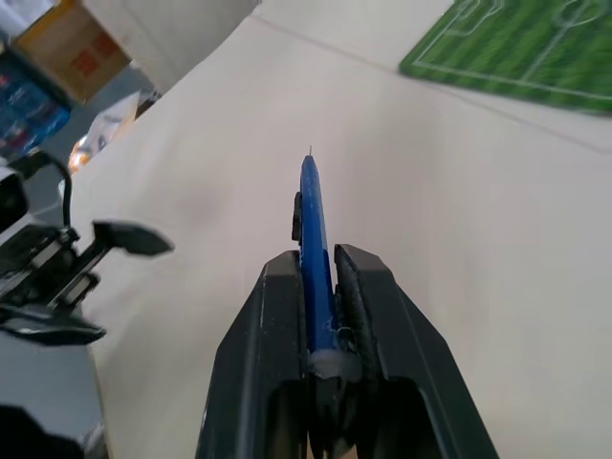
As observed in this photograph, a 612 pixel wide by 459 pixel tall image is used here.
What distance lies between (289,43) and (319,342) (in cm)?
51.4

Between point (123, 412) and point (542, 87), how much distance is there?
41.1 centimetres

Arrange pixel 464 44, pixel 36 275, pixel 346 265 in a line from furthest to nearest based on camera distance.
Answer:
pixel 464 44 → pixel 36 275 → pixel 346 265

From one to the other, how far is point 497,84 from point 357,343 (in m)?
0.312

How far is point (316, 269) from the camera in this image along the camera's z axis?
0.081m

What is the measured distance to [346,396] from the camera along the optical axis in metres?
0.061

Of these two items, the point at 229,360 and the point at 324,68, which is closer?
the point at 229,360

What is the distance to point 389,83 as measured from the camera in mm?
364

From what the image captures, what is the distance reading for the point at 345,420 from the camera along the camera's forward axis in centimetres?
6.2

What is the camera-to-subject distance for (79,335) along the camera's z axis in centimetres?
23.2

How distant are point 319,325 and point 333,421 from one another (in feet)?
0.052

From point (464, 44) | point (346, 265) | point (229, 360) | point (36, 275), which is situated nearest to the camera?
point (229, 360)

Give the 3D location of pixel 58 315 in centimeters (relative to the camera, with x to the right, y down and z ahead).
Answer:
(-15.4, 5.5, 23.8)

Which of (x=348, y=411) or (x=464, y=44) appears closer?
(x=348, y=411)

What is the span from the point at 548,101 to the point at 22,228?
0.389 metres

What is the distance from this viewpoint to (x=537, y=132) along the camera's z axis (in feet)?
0.865

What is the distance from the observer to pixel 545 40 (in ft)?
0.994

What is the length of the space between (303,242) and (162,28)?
40.88 inches

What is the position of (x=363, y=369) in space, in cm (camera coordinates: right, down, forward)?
(1.0, 2.3, 6.2)

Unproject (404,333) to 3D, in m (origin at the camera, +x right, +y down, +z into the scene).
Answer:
(0.018, 0.018, 0.064)

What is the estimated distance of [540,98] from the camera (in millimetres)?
278

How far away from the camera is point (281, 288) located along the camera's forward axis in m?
0.073

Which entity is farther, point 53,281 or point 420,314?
point 53,281
